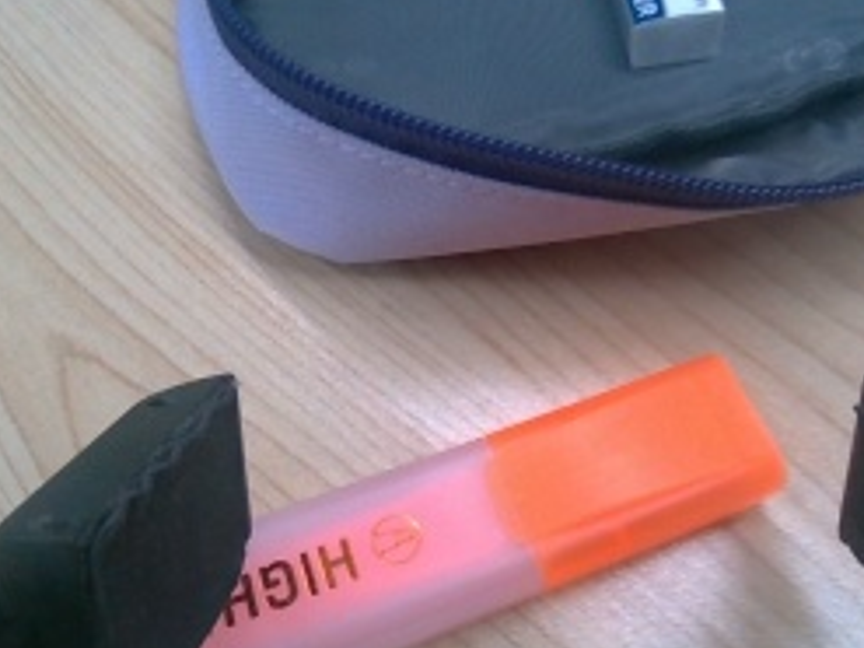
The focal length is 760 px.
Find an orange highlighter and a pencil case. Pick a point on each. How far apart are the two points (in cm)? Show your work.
Orange highlighter: at (393, 558), depth ≈ 10.4 cm
Pencil case: at (351, 138), depth ≈ 11.1 cm
Gap across the image ≈ 6.0 cm
Depth gap = 11.1 - 10.4 = 0.7 cm
Straight-line distance = sqrt(gap across the image^2 + depth gap^2) = sqrt(6.0^2 + 0.7^2) = 6.0 cm
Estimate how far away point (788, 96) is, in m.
0.142
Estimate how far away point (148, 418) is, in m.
0.081
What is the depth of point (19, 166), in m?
0.158
